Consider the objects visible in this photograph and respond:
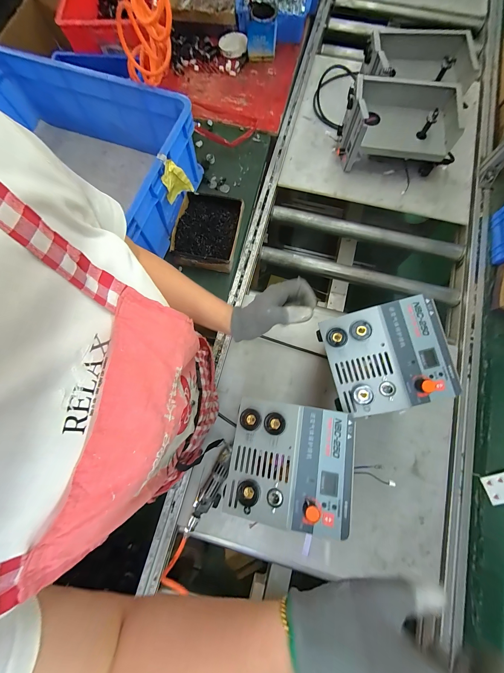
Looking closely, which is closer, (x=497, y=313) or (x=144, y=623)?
(x=144, y=623)

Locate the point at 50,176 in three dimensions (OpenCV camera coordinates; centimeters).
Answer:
(-15.8, -12.6, 19.9)

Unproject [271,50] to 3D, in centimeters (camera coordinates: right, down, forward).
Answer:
(6.8, -97.4, 86.5)

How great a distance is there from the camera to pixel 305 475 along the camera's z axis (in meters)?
0.34

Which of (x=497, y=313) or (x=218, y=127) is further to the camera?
(x=218, y=127)

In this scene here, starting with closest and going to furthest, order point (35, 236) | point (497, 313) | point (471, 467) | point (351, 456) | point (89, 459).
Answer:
point (35, 236)
point (89, 459)
point (351, 456)
point (471, 467)
point (497, 313)

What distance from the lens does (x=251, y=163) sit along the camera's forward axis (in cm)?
80.3

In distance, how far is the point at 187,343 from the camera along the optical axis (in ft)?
1.06

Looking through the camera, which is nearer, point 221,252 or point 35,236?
point 35,236

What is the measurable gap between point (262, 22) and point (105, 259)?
42.76 inches

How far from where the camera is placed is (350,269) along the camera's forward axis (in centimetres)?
74.6

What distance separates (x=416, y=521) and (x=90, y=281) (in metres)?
0.77

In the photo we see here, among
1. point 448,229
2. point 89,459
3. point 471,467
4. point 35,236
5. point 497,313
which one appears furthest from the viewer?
point 448,229

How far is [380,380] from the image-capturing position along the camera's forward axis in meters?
0.38

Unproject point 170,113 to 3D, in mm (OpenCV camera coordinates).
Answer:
(-208, -571, 650)

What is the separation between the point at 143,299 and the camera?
248mm

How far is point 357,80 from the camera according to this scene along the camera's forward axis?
2.260 feet

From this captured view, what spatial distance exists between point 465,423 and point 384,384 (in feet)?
1.47

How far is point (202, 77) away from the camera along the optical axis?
0.89 metres

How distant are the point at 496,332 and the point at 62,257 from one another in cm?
93.2

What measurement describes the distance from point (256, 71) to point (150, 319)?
110.8cm

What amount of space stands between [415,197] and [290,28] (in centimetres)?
75.8

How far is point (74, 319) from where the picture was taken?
196 millimetres
